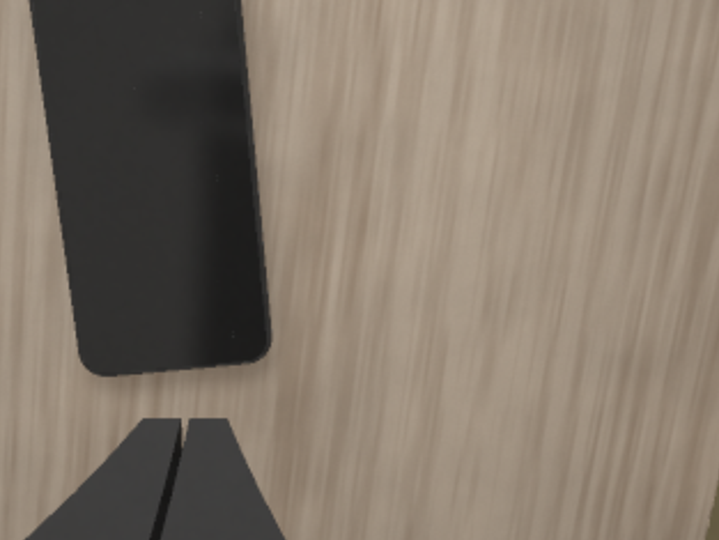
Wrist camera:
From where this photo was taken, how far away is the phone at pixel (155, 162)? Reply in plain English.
From the lens, the phone at pixel (155, 162) is about 27.9 centimeters away.

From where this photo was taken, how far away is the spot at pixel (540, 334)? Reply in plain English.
From the lens, the spot at pixel (540, 334) is about 32.4 centimeters away.

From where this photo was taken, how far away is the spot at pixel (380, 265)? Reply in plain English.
From the lens, the spot at pixel (380, 265) is about 30.8 centimeters away.

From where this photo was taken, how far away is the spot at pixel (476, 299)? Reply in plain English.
From the lens, the spot at pixel (476, 299) is about 31.7 centimeters away.

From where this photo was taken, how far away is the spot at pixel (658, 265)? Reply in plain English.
From the lens, the spot at pixel (658, 265) is about 32.1 centimeters away.

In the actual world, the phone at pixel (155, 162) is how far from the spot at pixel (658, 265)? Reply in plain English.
The direct distance between the phone at pixel (155, 162) and the spot at pixel (658, 265) works out to 18.8 centimeters.

